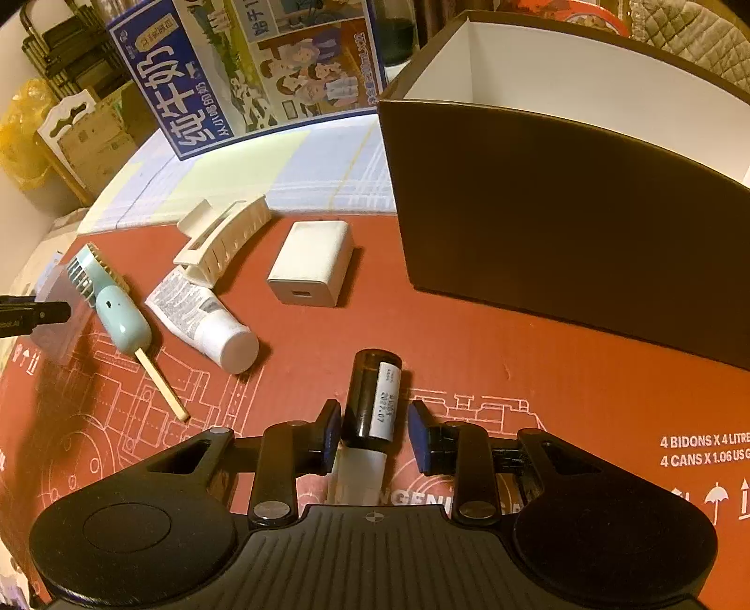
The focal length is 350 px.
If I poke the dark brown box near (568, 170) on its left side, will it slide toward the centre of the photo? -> no
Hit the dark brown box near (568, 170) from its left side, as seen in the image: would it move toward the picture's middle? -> no
